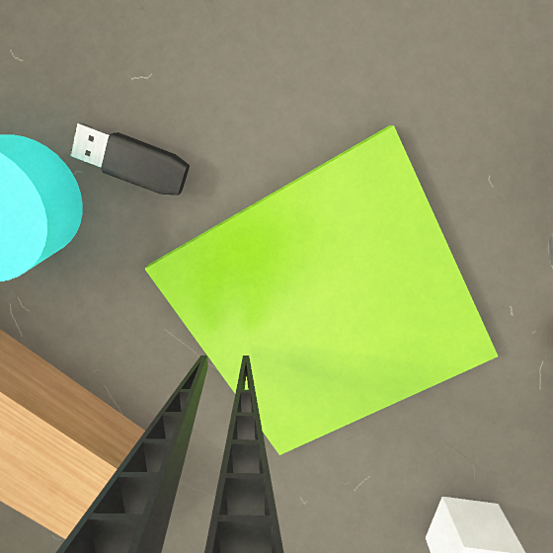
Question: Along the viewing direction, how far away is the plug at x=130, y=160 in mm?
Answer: 153 millimetres

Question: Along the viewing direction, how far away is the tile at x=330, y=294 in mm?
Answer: 176 millimetres

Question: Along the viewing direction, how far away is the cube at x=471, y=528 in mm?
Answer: 205 millimetres

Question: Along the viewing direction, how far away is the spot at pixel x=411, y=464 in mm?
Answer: 215 millimetres

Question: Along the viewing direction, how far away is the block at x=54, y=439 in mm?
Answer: 175 millimetres

